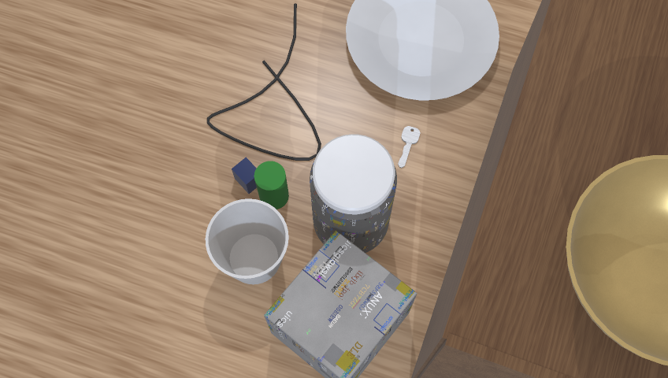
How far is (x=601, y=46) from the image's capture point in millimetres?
664

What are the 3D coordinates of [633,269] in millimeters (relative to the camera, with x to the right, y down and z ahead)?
(221, 59, 595)

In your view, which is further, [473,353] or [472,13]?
[472,13]

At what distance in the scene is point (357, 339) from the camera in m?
0.763

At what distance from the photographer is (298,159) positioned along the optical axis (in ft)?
3.049

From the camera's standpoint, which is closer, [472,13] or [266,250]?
[266,250]

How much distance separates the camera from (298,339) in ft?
2.504

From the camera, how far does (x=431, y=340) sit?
2.332 feet

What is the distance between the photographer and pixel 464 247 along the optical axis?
2.279 feet

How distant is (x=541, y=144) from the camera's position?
634 millimetres

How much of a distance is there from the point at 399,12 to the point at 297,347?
439 mm

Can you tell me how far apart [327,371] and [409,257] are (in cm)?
17.5

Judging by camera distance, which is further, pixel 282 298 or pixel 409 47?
pixel 409 47

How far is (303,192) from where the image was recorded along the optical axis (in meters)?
0.919

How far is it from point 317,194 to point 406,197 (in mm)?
176

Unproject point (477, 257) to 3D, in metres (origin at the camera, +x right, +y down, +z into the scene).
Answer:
(0.107, 0.051, 0.603)

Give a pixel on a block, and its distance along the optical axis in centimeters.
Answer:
[245,175], 89.3 centimeters

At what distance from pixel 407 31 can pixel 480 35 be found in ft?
0.290

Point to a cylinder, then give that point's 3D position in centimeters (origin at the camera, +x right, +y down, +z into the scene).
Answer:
(272, 183), at (-6.5, -0.5, 85.5)
